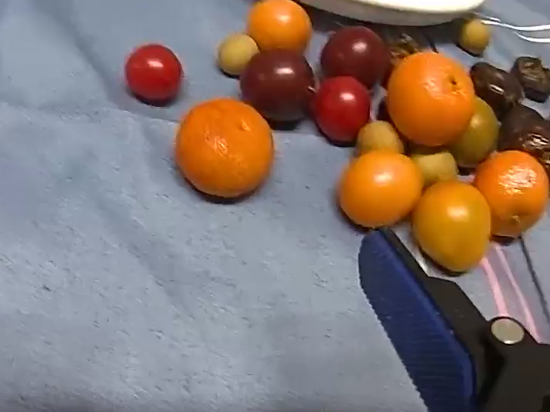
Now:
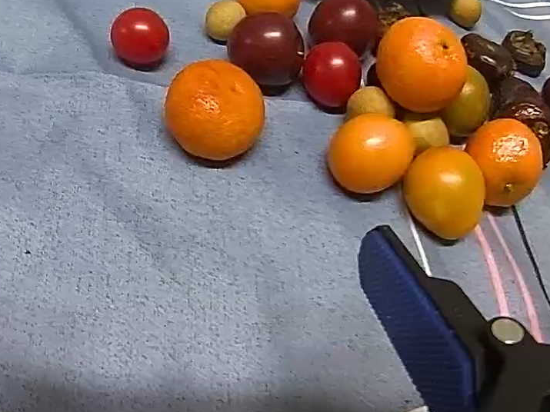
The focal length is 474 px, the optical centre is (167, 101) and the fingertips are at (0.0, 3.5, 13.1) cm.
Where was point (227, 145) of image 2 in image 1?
[237, 182]
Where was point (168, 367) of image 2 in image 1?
[181, 398]
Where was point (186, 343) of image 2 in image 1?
[200, 376]
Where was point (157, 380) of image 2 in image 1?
[171, 410]
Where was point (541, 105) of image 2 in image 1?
[549, 134]
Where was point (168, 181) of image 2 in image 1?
[182, 217]
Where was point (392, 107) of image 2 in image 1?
[402, 143]
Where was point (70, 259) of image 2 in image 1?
[87, 294]
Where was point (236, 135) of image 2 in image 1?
[246, 173]
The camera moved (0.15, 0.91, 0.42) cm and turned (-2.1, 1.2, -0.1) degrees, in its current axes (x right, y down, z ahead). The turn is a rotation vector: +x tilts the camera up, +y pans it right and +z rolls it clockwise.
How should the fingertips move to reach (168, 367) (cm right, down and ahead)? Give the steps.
Match in image 1: (181, 398)
Lens distortion: too large to triangulate
Estimated depth ≈ 14.4 cm
Right of the camera ≈ 0.0 cm
Down from the camera ≈ 9.1 cm
Offset = (right, down, depth) - fingertips = (0.0, 9.1, 14.4) - (0.0, 3.5, 13.1) = (0.0, 5.6, 1.3) cm
Is that point where the fingertips would close? no
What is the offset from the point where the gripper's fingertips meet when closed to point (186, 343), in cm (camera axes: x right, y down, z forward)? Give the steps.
Match in image 1: (200, 376)
Lens distortion: too large to triangulate
Estimated depth ≈ 15.1 cm
Right of the camera ≈ 0.7 cm
Down from the camera ≈ 8.5 cm
Offset = (right, down, depth) - fingertips = (0.7, 8.5, 15.1) - (0.0, 3.5, 13.1) = (0.7, 5.0, 2.0) cm
Is that point where the fingertips would close? no
